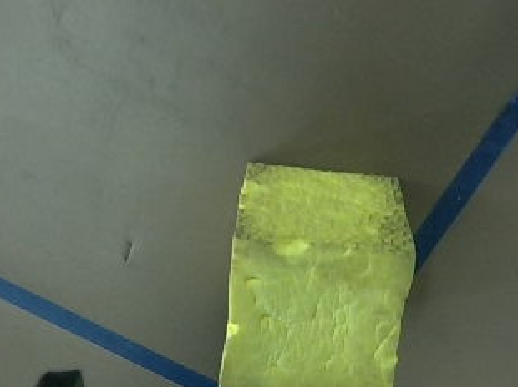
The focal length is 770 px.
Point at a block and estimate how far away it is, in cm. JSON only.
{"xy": [323, 244], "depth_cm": 24.8}
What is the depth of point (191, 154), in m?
0.305
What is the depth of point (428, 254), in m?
0.310
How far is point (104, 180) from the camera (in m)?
0.312
